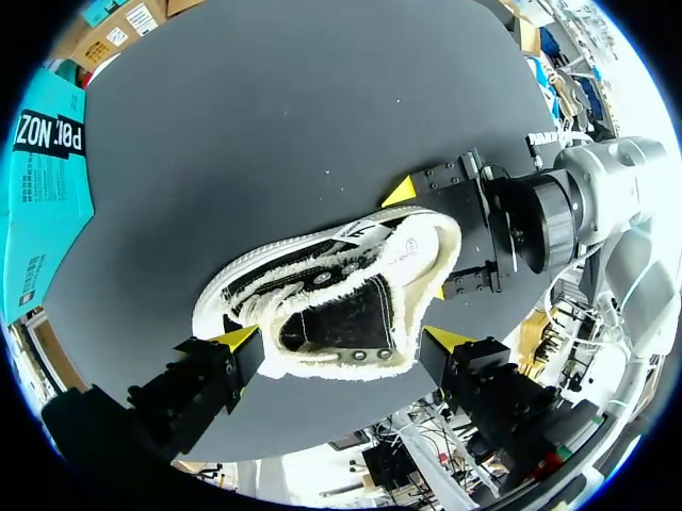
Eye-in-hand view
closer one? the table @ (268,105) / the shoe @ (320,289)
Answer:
The shoe
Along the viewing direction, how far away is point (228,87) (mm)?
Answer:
Roughly 160 mm
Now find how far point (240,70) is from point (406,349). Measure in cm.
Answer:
Roughly 29.1 cm
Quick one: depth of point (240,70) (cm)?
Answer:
Roughly 15.8 cm
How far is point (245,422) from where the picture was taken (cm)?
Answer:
Roughly 22.9 cm
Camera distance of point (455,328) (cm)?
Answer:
Roughly 27.3 cm
